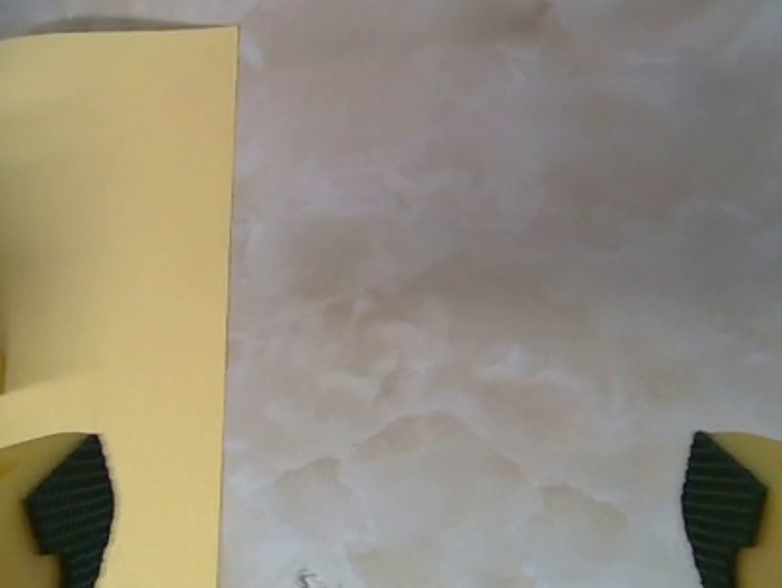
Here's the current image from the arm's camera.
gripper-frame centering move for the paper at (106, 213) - left: 9.1 cm, down: 4.1 cm
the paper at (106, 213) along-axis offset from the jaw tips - 14.3 cm
